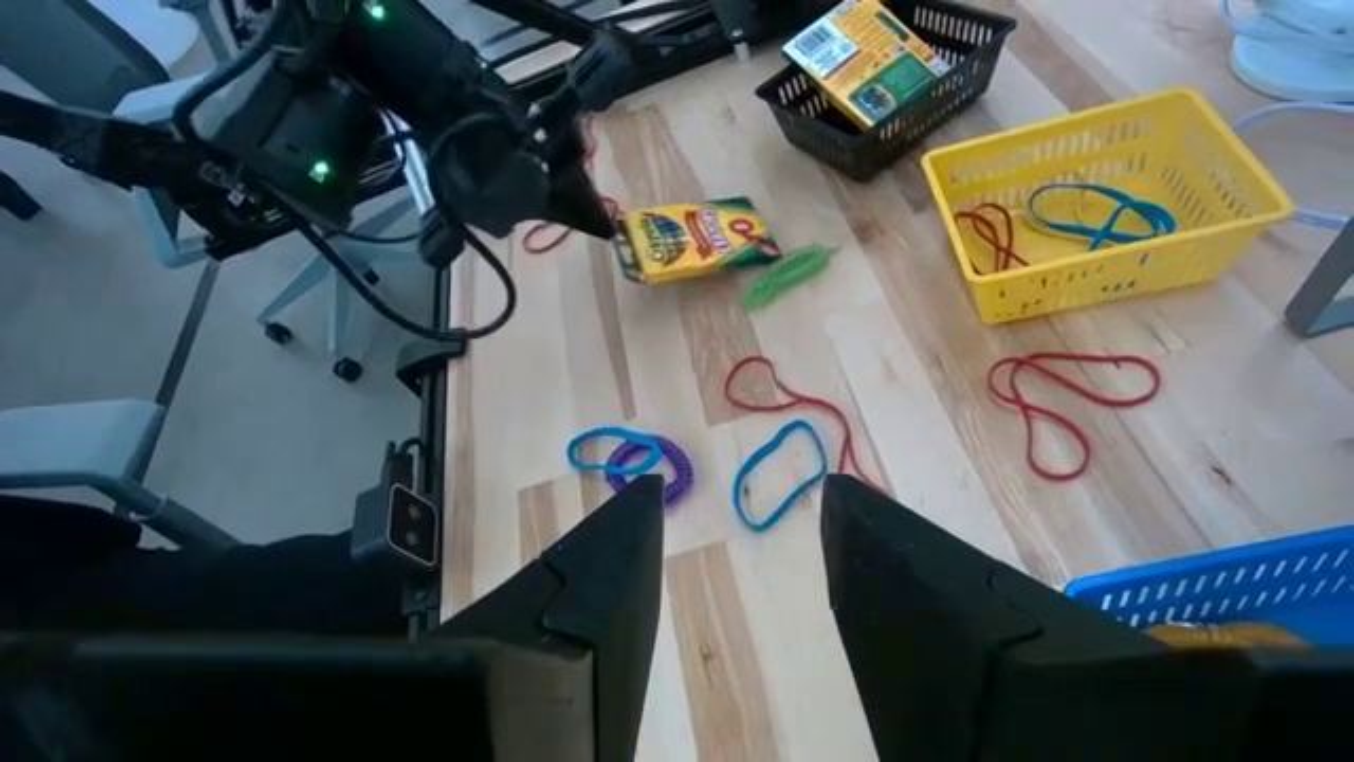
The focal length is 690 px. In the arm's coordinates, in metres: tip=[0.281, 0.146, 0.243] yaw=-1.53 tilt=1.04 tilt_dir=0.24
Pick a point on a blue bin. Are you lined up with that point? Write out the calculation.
Blue bin: pixel (1276, 581)
Spot straight below the gripper: (882, 757)
Gap right in the image ≈ 0.163 m
Gap up in the image ≈ 0.049 m
Image right, in the arm's axes = (cos(yaw), sin(yaw)) = (cos(-1.53), sin(-1.53)) = (0.041, -0.999)
Image up, in the arm's axes = (-sin(yaw), cos(yaw)) = (0.999, 0.041)
Move = gap right · image right + gap up · image up = 0.163 · (0.041, -0.999) + 0.049 · (0.999, 0.041) = (0.056, -0.161) m
Goal = tip + move = (0.281, 0.146) + (0.056, -0.161) = (0.337, -0.015) m
Length of the move = √(0.056² + (-0.161)²) = 0.170 m
Lined up (within 0.02 m)? 0.170 ≥ 0.02, so no
